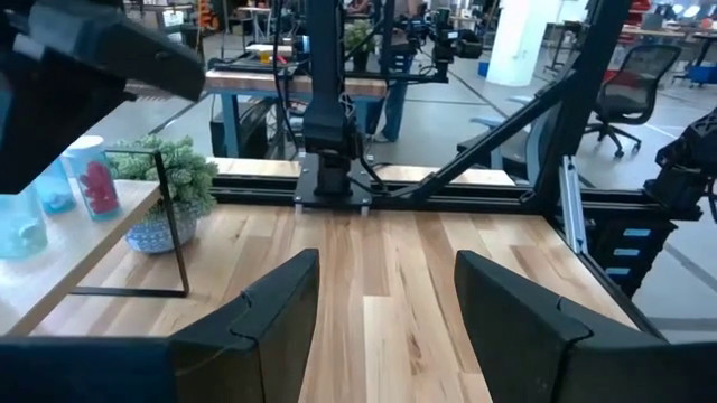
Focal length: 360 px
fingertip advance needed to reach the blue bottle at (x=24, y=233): 11.1 cm
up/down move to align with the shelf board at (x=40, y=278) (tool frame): Down by 6.7 cm
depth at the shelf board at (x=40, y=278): 22.9 cm
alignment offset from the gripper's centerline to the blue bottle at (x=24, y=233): Left by 22.5 cm / down by 4.0 cm
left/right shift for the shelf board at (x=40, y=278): Left by 21.4 cm
